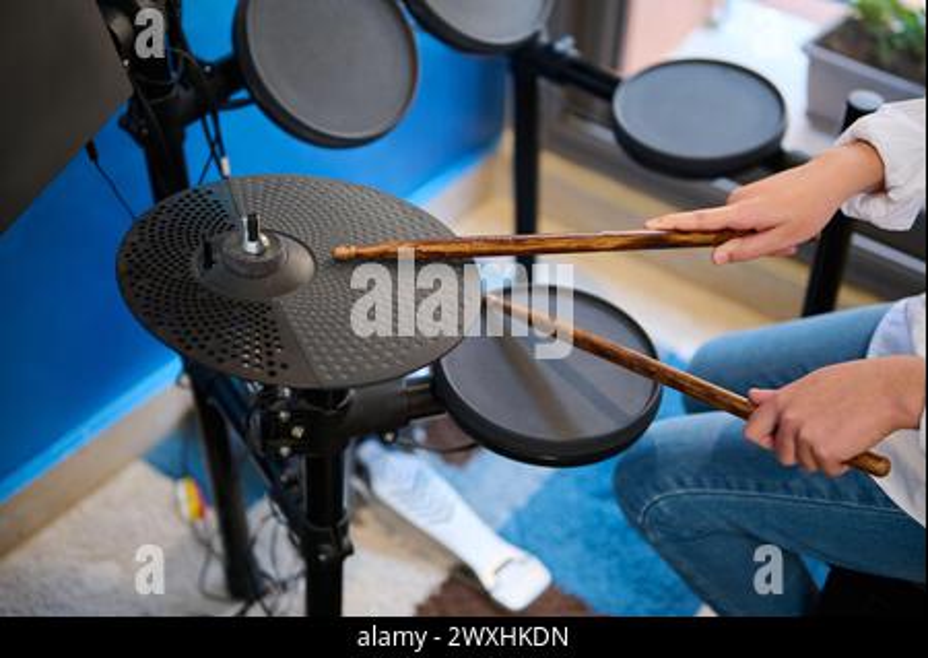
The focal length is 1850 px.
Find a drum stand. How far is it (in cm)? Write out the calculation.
Pixel: (318, 461)
Opposite edges: (306, 611), (322, 392)
Size in the image = sqrt((322 - 306)^2 + (611 - 392)^2) = 220 px
True size: about 18.8 cm
Depth = focal length * true size / size in the image = 1850 * 18.8 / 220 = 158.1 cm
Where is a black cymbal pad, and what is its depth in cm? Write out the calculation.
Pixel: (279, 283)
Opposite edges: (122, 258), (460, 312)
Size in the image = sqrt((460 - 122)^2 + (312 - 258)^2) = 342 px
True size: about 26.7 cm
Depth = focal length * true size / size in the image = 1850 * 26.7 / 342 = 144.4 cm
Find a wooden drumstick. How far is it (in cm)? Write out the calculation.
Pixel: (539, 244)
Opposite edges: (333, 252), (741, 236)
Size in the image = sqrt((741 - 333)^2 + (252 - 236)^2) = 408 px
True size: about 33.0 cm
Depth = focal length * true size / size in the image = 1850 * 33.0 / 408 = 149.6 cm
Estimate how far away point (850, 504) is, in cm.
160.8
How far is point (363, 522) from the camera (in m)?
2.131
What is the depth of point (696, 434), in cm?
171.1
